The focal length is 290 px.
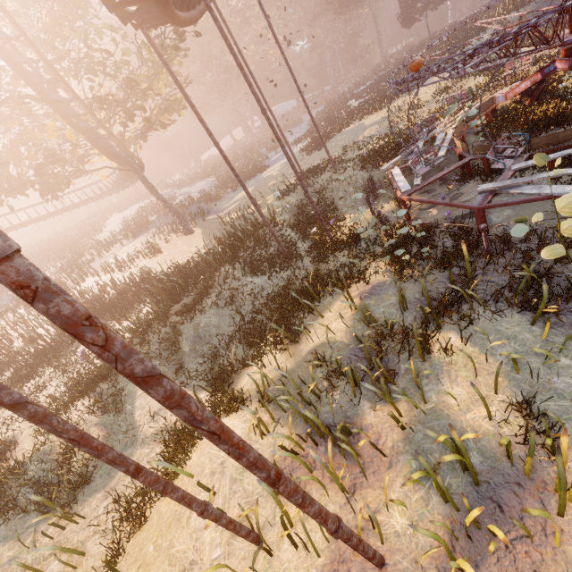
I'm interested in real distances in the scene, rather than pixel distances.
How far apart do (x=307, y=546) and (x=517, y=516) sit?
3.05 m

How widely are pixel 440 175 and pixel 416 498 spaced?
9791 millimetres

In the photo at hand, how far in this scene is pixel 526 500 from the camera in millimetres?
3881

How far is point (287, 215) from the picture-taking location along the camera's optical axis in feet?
55.6

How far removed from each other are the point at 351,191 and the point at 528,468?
13.6 m

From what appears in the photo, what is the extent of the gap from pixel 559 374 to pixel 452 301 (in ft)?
7.76

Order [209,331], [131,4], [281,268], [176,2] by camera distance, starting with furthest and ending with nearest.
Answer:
[281,268], [209,331], [176,2], [131,4]

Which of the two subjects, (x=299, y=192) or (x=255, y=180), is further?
(x=255, y=180)

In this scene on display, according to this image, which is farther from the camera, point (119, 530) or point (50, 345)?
point (50, 345)

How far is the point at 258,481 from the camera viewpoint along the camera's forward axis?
15.8 ft

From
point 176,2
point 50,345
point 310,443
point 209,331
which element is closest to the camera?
point 310,443

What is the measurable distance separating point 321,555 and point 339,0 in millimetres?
64878

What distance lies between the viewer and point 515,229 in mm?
4902

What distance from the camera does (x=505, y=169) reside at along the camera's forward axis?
23.7 feet

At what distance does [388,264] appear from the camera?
9.51 meters

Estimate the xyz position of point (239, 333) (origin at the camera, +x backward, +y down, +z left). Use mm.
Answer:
(-10883, 1819, 1751)

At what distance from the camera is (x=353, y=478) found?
17.0ft

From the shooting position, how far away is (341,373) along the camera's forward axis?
694 centimetres

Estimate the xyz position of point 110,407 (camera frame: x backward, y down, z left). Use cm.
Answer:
(-980, 415, 602)

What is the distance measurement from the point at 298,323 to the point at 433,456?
17.9 ft

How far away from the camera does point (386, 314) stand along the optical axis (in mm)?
7668

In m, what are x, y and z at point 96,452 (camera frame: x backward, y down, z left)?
(-3.24, 1.89, 2.15)

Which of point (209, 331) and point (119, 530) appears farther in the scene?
point (209, 331)
